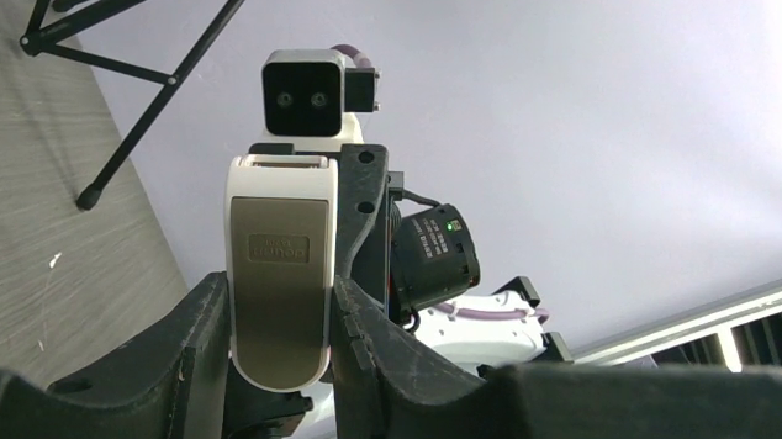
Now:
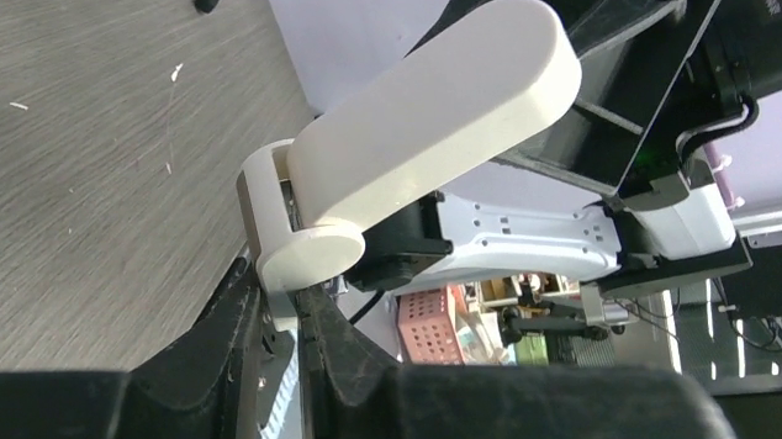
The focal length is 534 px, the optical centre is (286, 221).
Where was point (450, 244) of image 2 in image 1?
[310, 401]
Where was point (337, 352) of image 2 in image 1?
on the gripper
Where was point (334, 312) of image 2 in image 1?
on the gripper
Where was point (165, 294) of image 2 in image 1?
out of view
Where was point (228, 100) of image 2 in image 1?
[106, 284]
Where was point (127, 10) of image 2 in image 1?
[11, 208]
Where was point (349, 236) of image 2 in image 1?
moved
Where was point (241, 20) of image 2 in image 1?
[121, 216]
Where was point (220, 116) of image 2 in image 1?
[96, 298]
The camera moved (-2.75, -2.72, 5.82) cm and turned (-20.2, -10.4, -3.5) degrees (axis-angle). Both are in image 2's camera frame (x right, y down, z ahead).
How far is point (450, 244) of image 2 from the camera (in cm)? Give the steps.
Same point in image 1: (310, 401)
Lens distortion: small
With the camera's turn undone = (310, 401) rotated by (20.2, 10.4, 3.5) degrees = (401, 212)
Shift in x = 401 − 450 = -49 px
Pixels from centre = 401 − 286 = 115 px
Depth = (focal length × move right − pixels from centre × move ahead) ÷ shift = (534 × (-2.75) − 115 × 5.82) ÷ (-49) = (-1468.5 − 669.3) ÷ (-49) = -2137.8 ÷ (-49) = 43.6 cm
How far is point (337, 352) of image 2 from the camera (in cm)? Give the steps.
Same point in image 1: it moves with the camera, so can't triangulate
Estimated depth ≈ 9.0 cm
